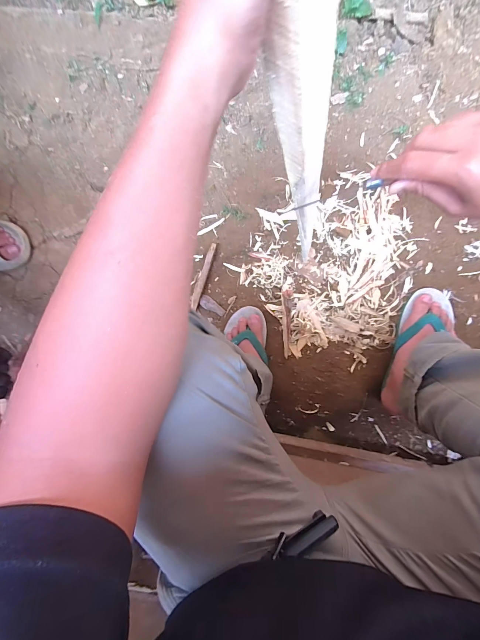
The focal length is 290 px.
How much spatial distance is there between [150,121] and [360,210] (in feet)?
1.85

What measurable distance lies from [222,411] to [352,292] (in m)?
0.45

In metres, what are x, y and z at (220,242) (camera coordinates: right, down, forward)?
(-0.048, -0.186, 0.696)

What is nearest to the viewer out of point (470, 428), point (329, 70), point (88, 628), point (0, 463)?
point (88, 628)

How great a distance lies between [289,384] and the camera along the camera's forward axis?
67.0 cm

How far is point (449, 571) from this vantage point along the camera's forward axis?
27.4 cm

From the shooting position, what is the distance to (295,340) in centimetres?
65.6

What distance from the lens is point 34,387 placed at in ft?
0.52

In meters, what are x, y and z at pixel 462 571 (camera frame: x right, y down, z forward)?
(0.203, 0.229, 0.264)

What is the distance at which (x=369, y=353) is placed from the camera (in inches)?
24.70

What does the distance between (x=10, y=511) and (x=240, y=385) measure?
192mm

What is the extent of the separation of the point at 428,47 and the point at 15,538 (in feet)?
3.20

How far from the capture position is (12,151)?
698 mm

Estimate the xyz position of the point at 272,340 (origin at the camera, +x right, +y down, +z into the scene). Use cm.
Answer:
(7.4, 4.8, 66.5)

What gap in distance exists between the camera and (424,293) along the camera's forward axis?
58.9 cm

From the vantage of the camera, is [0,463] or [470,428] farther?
[470,428]

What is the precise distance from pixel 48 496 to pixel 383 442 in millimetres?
727

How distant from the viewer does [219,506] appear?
0.934 ft

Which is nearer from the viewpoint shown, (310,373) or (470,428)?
(470,428)

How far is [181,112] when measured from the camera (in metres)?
0.16

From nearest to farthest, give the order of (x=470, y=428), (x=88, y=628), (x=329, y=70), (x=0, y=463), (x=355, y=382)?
(x=88, y=628) < (x=0, y=463) < (x=329, y=70) < (x=470, y=428) < (x=355, y=382)

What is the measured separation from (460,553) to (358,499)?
136mm
